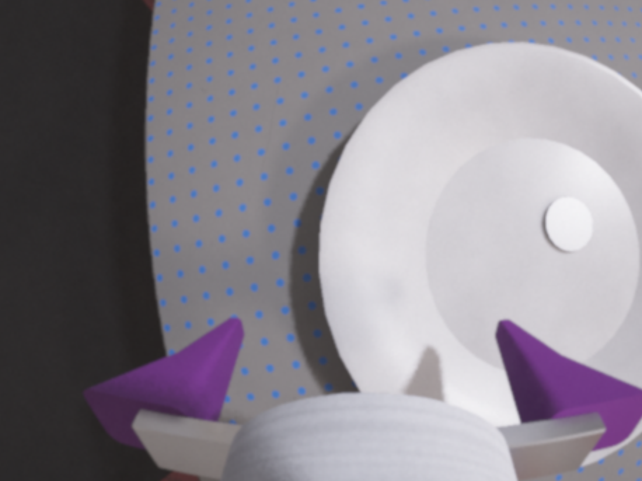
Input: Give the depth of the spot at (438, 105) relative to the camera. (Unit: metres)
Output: 0.138 metres.
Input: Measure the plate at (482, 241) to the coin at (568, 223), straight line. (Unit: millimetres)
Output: 38 millimetres.
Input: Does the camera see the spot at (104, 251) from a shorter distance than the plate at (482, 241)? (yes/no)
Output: No.
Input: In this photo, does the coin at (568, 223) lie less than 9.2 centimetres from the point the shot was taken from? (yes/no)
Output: No.
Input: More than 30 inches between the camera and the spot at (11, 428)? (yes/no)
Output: No.
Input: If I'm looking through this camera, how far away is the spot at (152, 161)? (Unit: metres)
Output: 0.172 metres.
